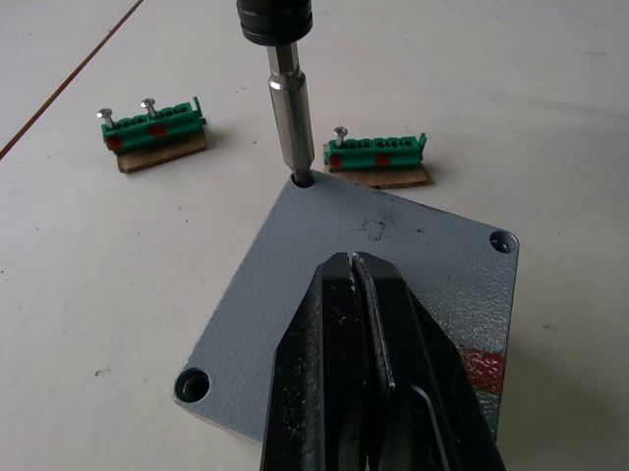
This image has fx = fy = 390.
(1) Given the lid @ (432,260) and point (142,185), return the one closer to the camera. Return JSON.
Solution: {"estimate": "lid @ (432,260)"}
